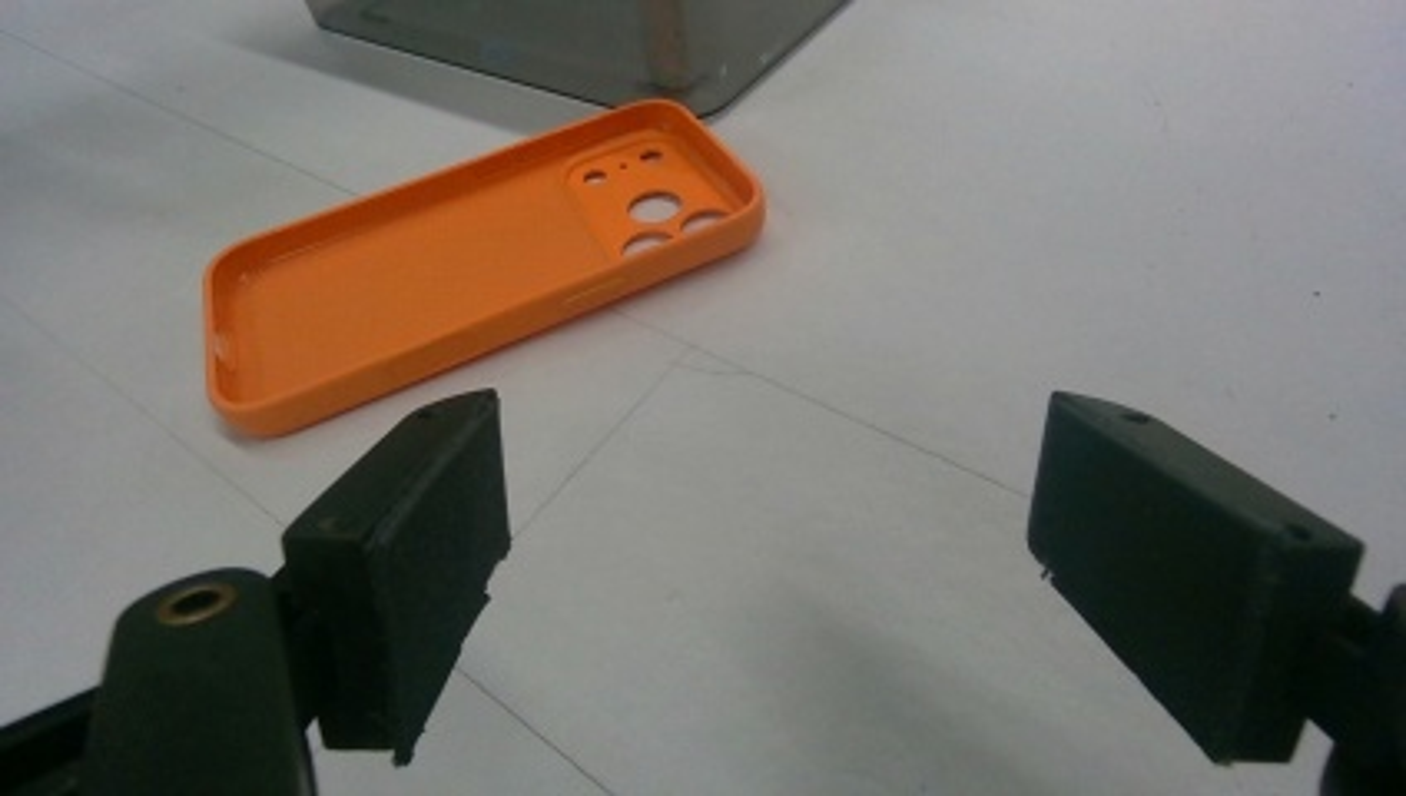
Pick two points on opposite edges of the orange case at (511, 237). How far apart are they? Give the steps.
Actual size: about 15.5 cm
Opposite edges: (205, 361), (725, 151)
Size in the image = sqrt((725 - 205)^2 + (361 - 151)^2) = 561 px
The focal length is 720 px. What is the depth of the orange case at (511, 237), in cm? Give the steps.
Distance = focal length * actual size / size in the image = 720 * 15.5 / 561 = 19.9 cm
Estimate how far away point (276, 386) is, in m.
0.186
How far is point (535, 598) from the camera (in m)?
0.145
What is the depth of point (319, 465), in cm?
17.1
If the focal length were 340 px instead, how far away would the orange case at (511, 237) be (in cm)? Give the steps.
Distance = focal length * actual size / size in the image = 340 * 15.5 / 561 = 9.4 cm
